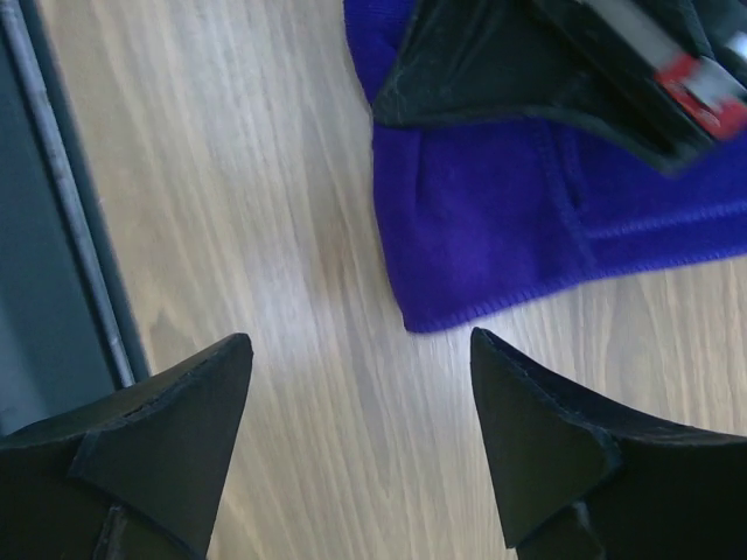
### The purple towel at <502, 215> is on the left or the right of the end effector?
right

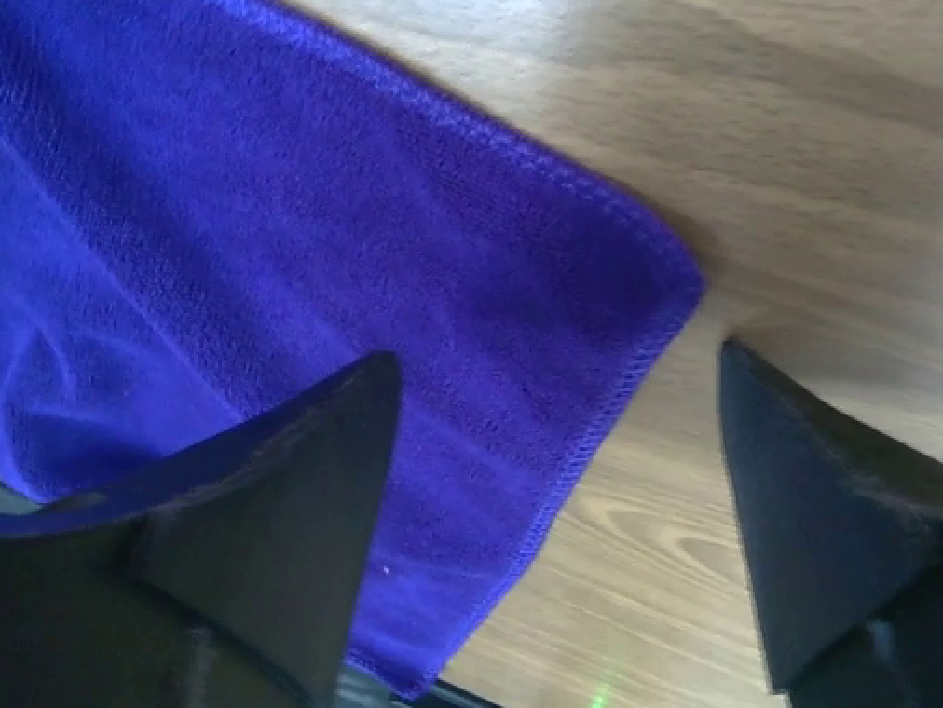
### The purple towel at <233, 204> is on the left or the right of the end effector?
left

